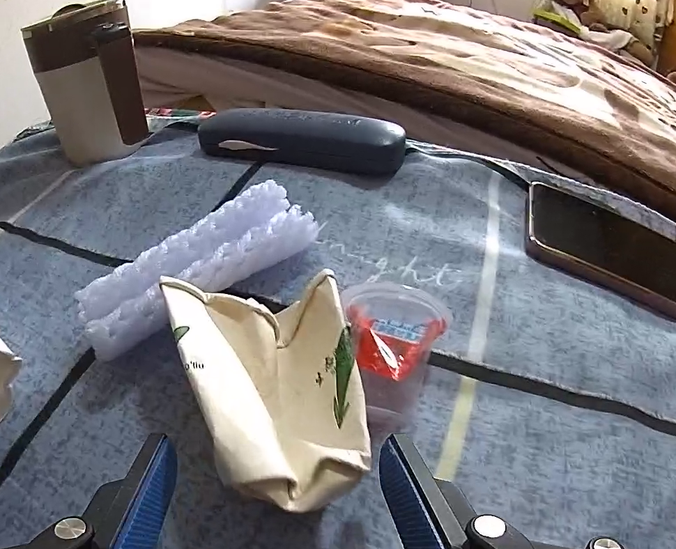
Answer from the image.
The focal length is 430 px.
How much distance separates the camera from the crushed beige paper cup seen at (285, 391)? A rough figure will do. Don't use digits.
Thirteen centimetres.
How much distance separates the camera from the blue cloth seen at (564, 419)? A rough figure will do. Don't use digits.
Fifteen centimetres.
How much distance separates the camera from the point at (504, 203)? A rough figure will do. Don't use digits.
Twenty-five centimetres.
How much distance separates the camera from the point at (570, 350)? A rough figure will do. Don't use digits.
Seventeen centimetres.
